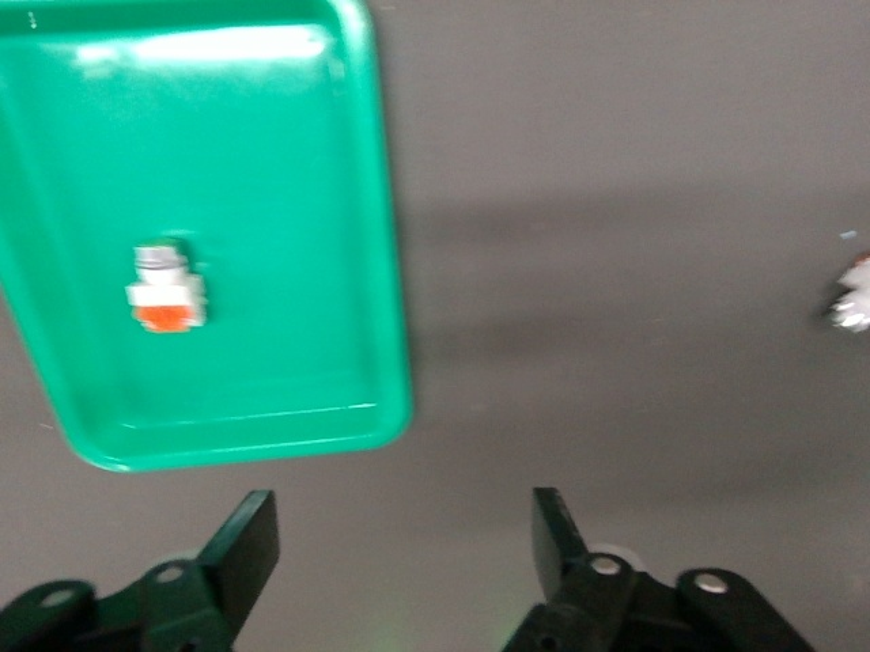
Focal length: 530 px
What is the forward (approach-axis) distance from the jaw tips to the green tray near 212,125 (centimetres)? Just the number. 20.4
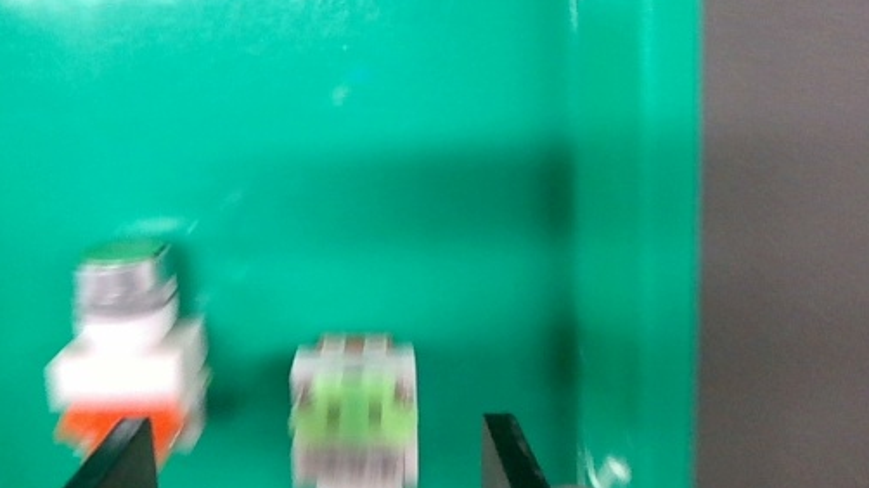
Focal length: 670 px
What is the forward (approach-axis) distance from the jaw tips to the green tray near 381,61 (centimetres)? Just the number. 4.6
